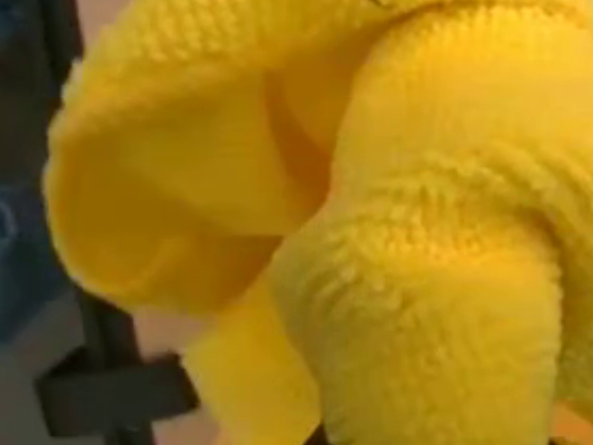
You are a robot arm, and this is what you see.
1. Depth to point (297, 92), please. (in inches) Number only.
3.9
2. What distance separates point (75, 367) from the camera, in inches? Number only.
10.9
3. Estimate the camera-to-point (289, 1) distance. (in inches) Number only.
3.5
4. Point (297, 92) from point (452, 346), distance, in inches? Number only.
1.9
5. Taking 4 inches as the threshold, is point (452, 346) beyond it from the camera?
Nope
